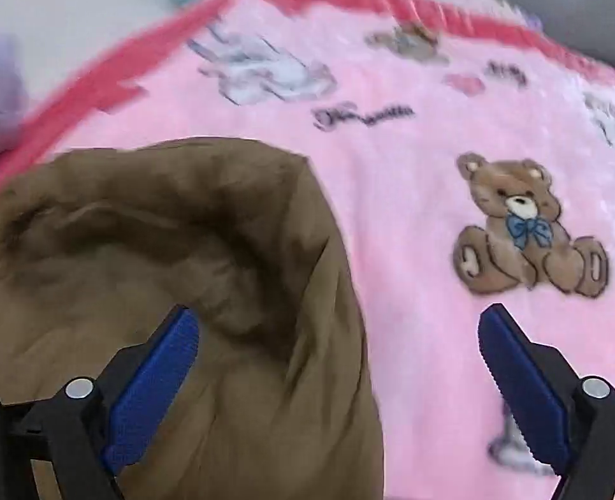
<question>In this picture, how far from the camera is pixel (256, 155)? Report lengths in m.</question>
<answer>0.219 meters</answer>
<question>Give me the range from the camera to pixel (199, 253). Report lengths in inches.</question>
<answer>9.6 inches</answer>
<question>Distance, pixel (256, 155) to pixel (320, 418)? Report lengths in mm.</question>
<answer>146 millimeters</answer>
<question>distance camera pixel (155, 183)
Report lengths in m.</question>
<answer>0.227 meters</answer>
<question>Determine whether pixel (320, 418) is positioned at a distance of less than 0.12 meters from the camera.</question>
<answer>no</answer>
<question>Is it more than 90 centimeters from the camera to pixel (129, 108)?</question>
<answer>no</answer>
